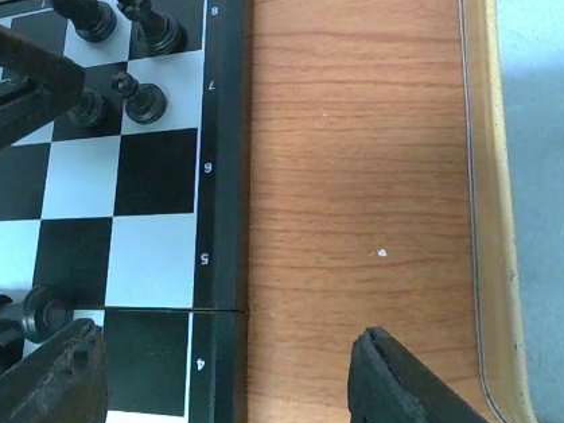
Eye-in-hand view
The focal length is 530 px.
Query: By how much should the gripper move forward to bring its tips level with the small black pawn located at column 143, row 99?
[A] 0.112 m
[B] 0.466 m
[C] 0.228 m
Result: [A] 0.112 m
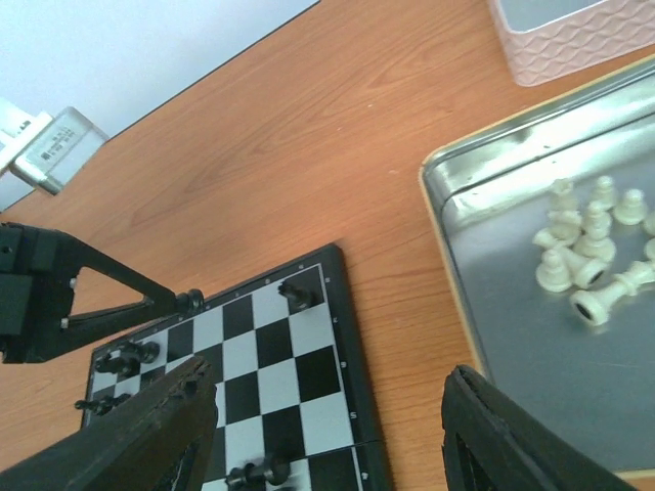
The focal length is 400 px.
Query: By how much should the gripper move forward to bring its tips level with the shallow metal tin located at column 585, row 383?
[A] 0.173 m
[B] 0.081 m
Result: [B] 0.081 m
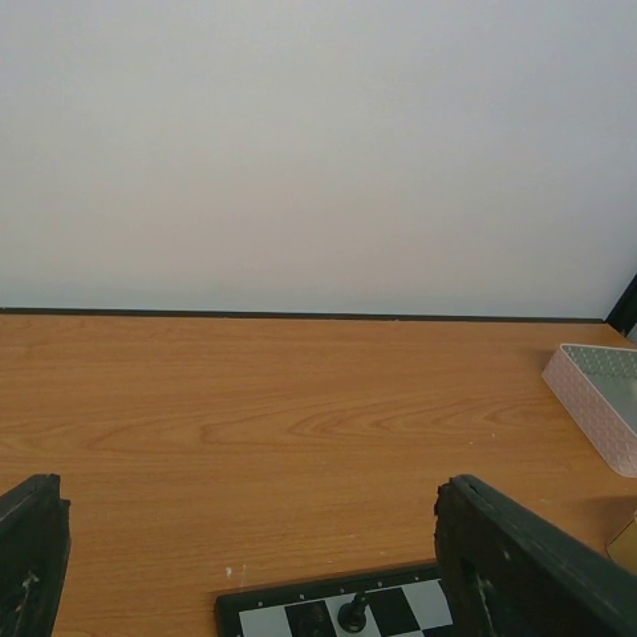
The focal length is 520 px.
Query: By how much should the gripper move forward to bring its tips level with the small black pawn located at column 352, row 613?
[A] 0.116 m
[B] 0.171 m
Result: [B] 0.171 m
